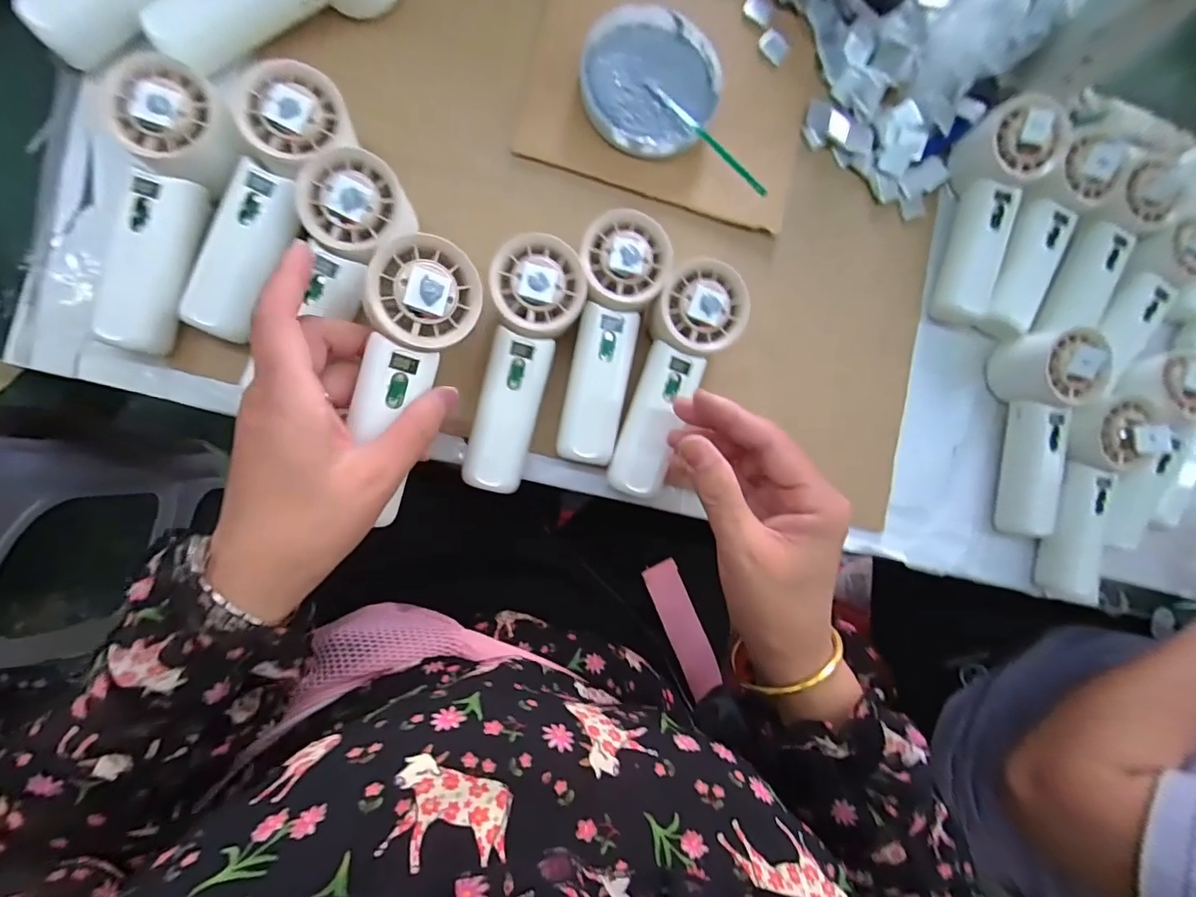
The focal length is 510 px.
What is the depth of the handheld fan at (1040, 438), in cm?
39.9
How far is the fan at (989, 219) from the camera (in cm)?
39.8
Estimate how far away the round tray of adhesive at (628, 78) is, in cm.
37.0
